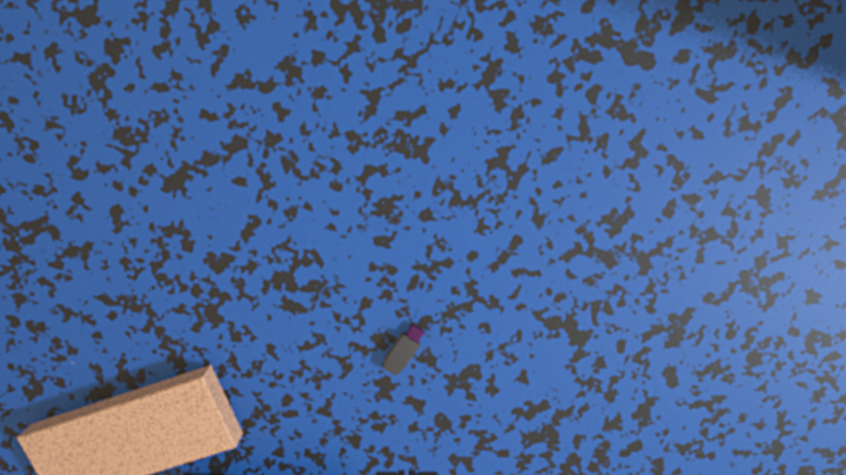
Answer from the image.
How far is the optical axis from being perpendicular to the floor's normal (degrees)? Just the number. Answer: 77
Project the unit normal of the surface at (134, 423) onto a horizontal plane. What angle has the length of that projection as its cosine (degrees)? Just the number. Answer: 90
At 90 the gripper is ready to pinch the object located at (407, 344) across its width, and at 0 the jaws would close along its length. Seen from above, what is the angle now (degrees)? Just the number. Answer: 57
